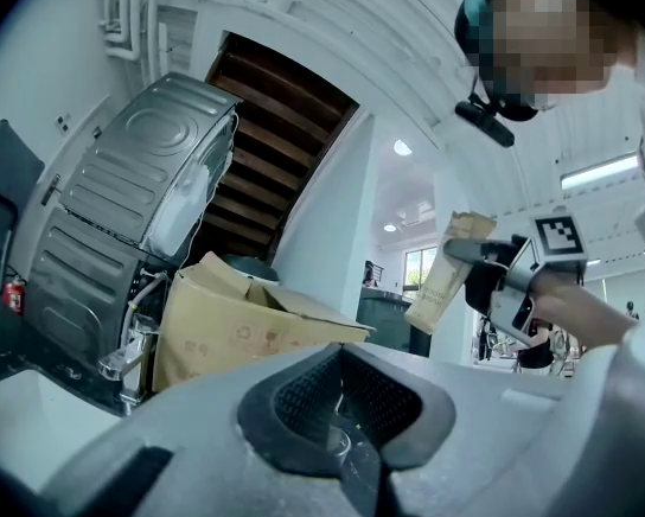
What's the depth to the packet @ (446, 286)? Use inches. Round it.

9 inches

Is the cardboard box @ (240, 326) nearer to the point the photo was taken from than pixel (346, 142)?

yes

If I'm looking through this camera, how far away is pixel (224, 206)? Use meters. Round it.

1.86 meters

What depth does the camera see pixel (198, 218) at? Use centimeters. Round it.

91 centimeters

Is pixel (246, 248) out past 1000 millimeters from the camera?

yes

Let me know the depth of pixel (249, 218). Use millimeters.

1995 millimeters

